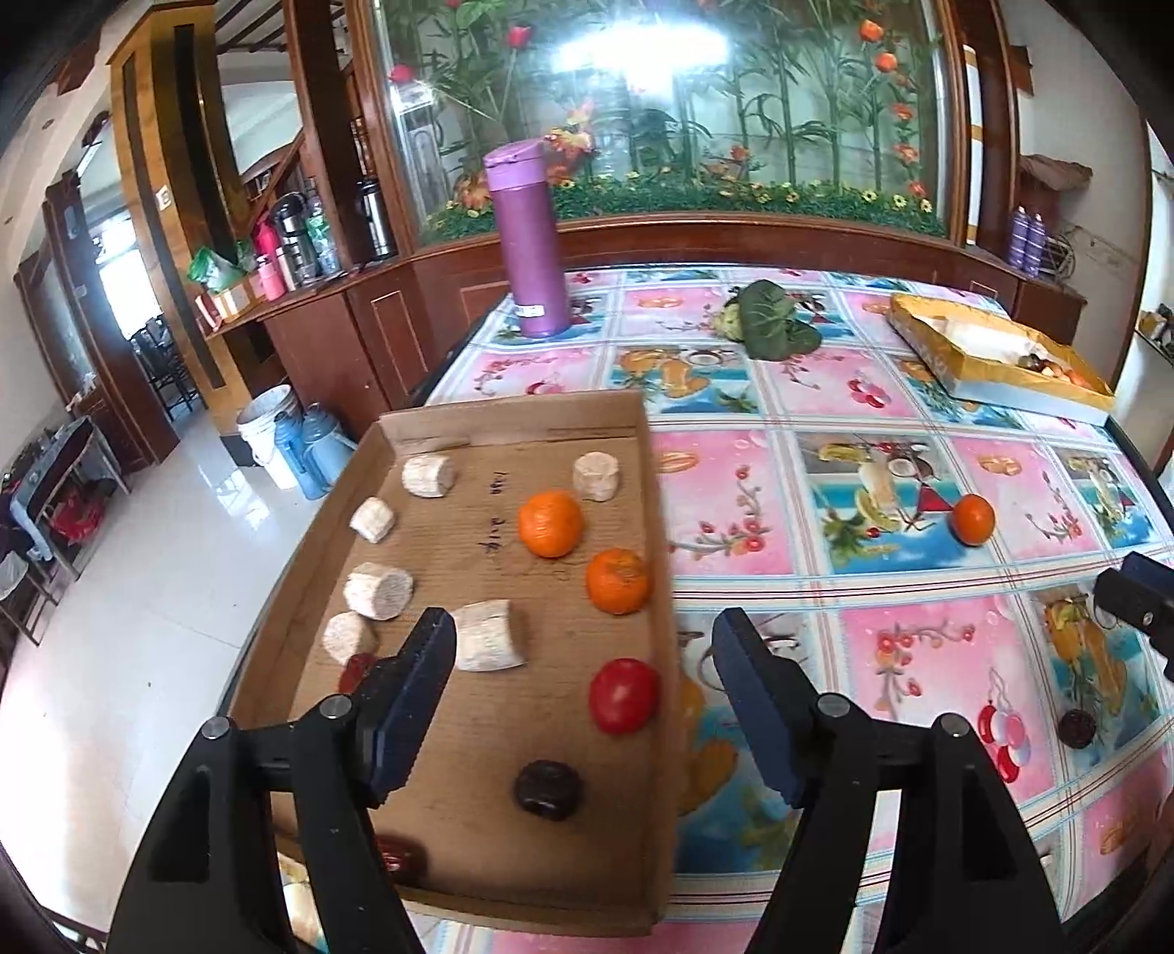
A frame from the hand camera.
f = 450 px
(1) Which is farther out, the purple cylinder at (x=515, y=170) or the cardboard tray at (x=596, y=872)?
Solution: The purple cylinder
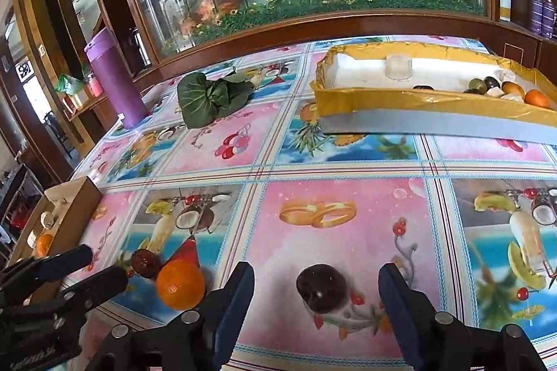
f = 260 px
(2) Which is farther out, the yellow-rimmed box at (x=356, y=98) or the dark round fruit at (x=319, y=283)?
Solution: The yellow-rimmed box
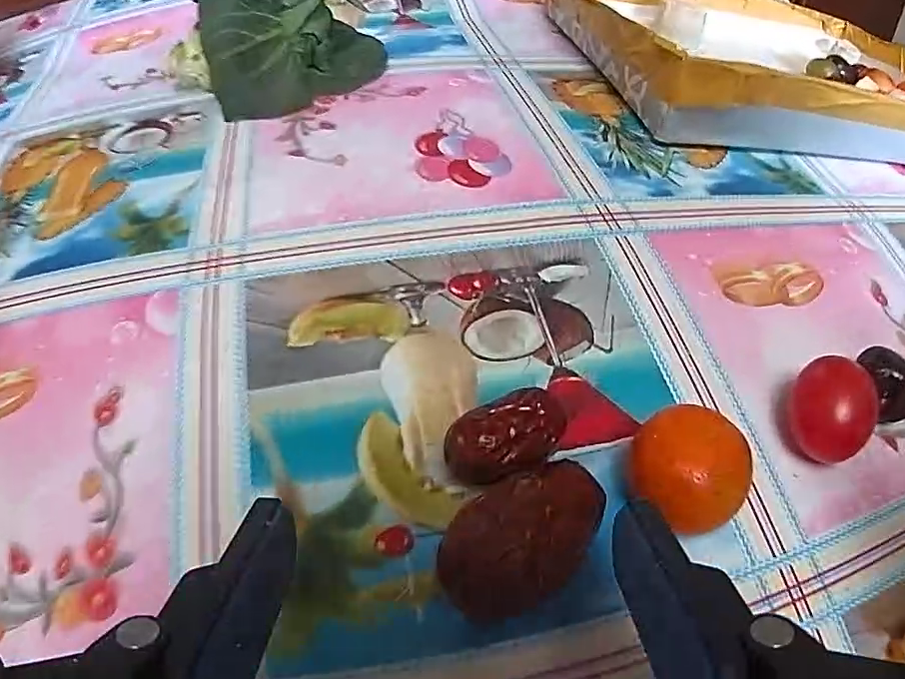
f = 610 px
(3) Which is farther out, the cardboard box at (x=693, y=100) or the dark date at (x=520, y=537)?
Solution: The cardboard box
